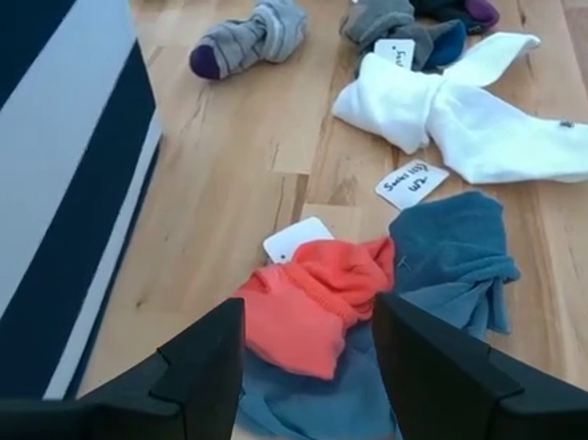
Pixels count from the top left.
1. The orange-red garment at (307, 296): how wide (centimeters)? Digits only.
5.9
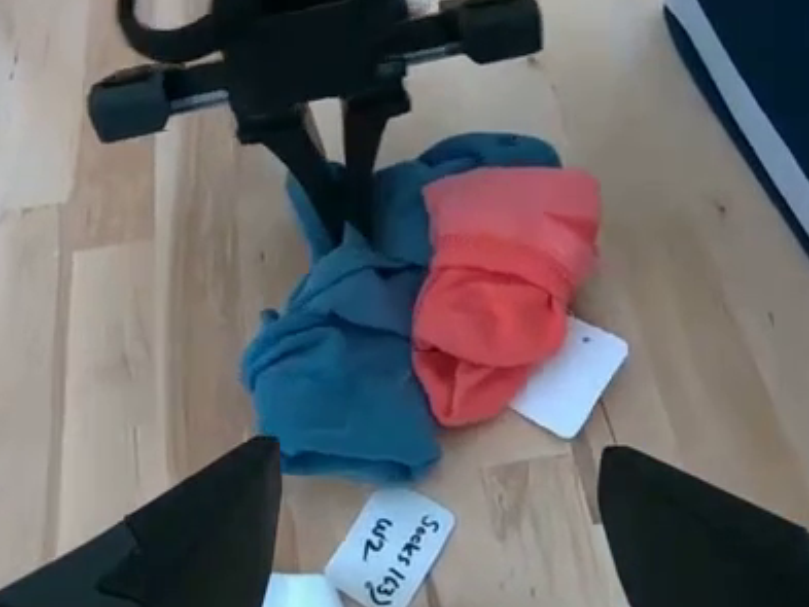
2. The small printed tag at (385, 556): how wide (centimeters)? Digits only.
3.5
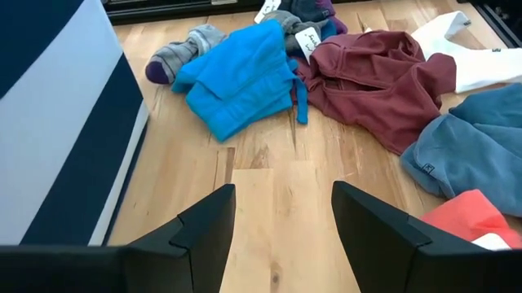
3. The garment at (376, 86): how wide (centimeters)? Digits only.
15.1
